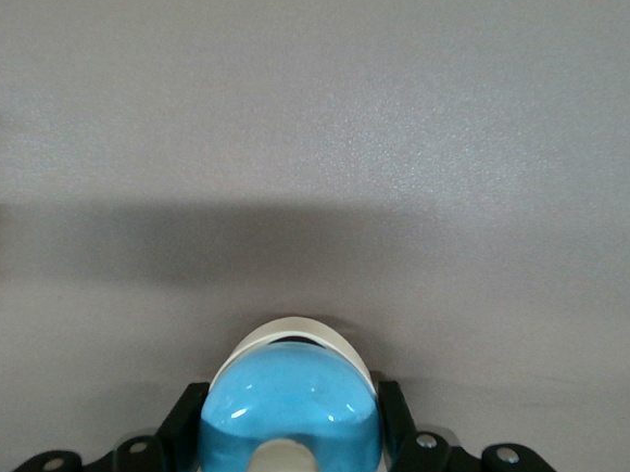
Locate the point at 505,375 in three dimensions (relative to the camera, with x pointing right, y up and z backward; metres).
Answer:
(0.073, -0.054, -0.157)

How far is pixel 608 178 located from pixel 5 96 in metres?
0.221

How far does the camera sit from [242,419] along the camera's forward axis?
0.121 meters

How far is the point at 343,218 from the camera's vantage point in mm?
154

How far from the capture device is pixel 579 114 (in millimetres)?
148

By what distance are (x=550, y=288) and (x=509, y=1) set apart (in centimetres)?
10.3

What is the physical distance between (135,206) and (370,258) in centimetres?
9.0

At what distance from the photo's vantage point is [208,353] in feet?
0.528

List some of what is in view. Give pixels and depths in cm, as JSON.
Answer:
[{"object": "blue bell", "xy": [292, 403], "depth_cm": 12.1}]

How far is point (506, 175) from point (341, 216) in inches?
2.41

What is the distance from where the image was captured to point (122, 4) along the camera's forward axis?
0.151m

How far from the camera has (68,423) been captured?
16.6cm

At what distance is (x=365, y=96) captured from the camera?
0.493 ft

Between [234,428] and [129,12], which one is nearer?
[234,428]

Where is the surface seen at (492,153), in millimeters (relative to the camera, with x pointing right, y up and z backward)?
(64, 30, -150)

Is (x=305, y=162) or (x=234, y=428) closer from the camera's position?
(x=234, y=428)

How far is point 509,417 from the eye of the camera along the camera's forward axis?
159 millimetres
